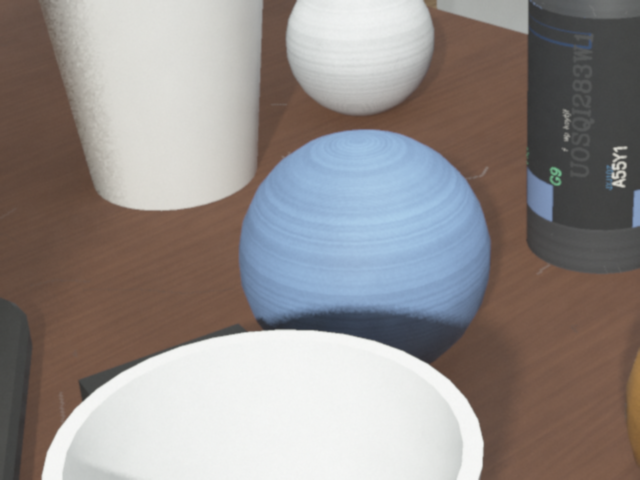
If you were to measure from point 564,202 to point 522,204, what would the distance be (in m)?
0.050

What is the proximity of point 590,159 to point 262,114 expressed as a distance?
177mm

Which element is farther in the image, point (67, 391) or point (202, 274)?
point (202, 274)

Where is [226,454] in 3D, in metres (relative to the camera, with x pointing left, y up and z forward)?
(0.017, -0.039, 0.248)

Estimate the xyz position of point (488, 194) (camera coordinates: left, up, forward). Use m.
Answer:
(-0.057, 0.015, 0.461)

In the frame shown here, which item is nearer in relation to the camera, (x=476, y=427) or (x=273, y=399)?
(x=476, y=427)

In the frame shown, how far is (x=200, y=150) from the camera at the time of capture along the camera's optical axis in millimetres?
456

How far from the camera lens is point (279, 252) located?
33.6 centimetres

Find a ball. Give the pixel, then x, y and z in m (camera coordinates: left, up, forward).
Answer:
[366, 244], at (-0.011, -0.001, 0.327)

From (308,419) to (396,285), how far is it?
8.8cm

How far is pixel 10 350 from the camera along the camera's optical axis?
375 millimetres

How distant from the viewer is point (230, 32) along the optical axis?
1.448ft

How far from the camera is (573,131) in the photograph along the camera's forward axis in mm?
391

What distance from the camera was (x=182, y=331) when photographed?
0.396 m

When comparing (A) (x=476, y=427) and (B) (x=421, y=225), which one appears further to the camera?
(B) (x=421, y=225)

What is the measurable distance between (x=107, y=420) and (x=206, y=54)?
0.749 ft

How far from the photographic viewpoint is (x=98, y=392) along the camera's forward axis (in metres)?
0.230

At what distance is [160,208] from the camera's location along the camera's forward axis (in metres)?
0.466
